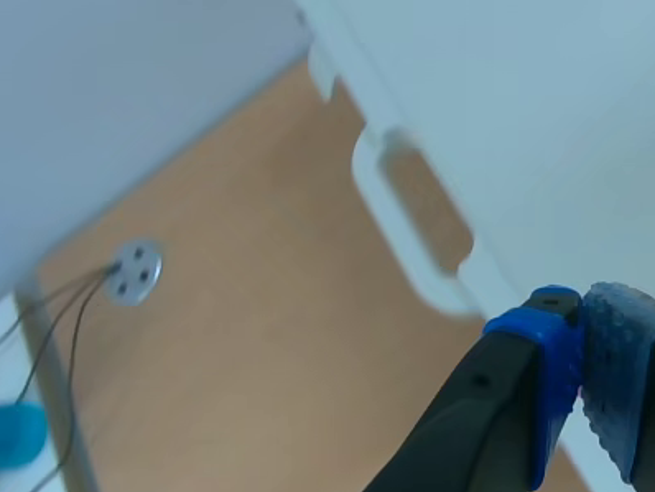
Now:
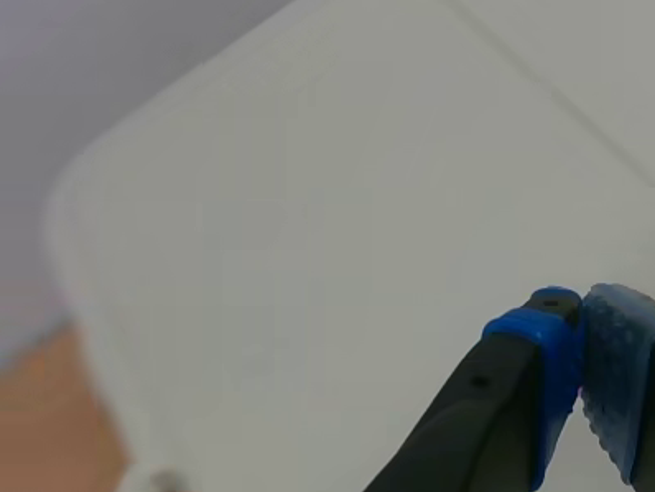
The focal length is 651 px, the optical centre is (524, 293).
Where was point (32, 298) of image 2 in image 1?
[208, 76]
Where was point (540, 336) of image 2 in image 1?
on the gripper
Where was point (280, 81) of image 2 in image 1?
out of view
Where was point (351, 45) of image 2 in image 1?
out of view
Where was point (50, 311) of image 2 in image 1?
[220, 90]
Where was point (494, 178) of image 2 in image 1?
out of view
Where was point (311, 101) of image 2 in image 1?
out of view
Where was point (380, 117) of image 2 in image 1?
out of view
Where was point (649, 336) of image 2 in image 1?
on the gripper
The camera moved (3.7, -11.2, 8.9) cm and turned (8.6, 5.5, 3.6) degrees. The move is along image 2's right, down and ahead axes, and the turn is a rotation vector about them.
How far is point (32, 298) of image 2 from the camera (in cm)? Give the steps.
Match in image 1: (208, 76)
Lens distortion: too large to triangulate
Estimated depth ≈ 59.0 cm
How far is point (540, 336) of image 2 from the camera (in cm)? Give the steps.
Match in image 1: it moves with the camera, so can't triangulate
Estimated depth ≈ 10.3 cm
